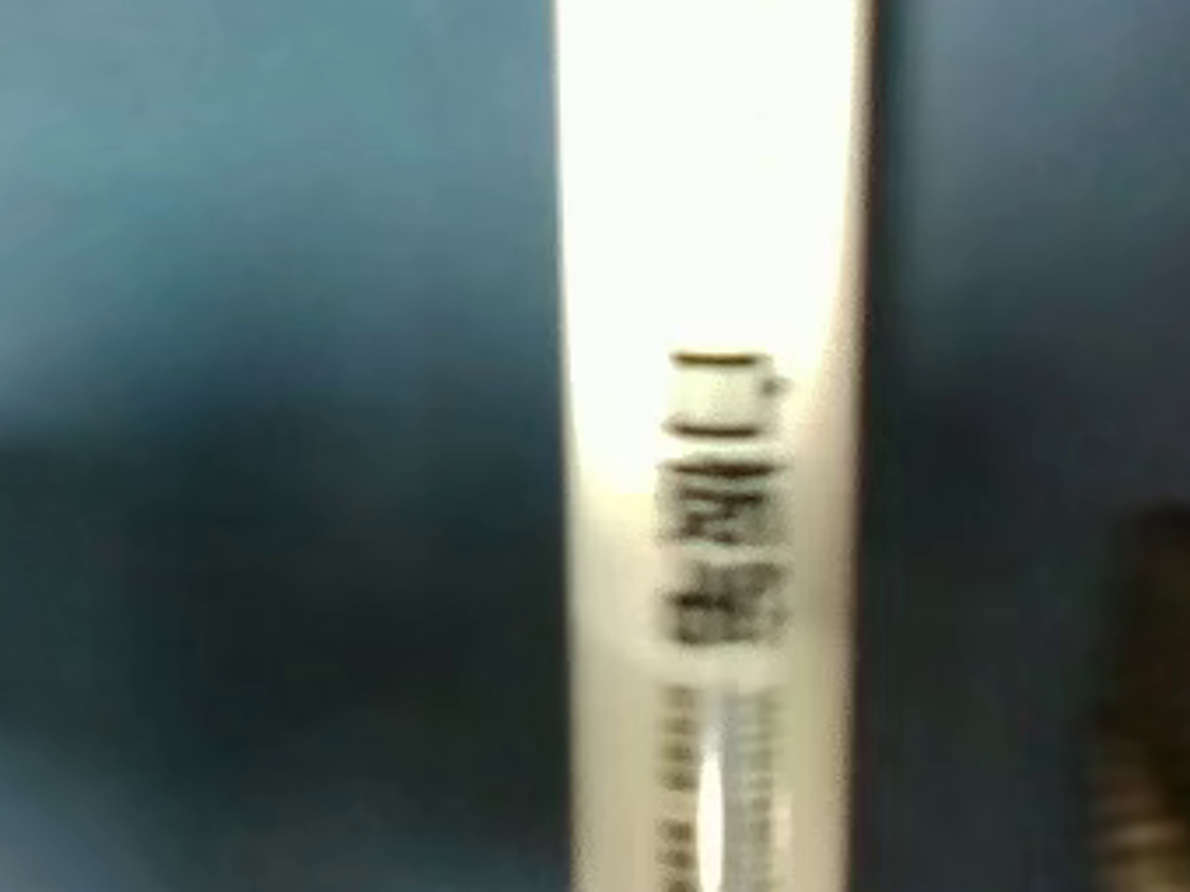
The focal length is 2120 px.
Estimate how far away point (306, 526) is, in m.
0.134
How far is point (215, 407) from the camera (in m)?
0.131
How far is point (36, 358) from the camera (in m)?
0.130
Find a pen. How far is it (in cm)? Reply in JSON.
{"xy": [715, 194], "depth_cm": 11.1}
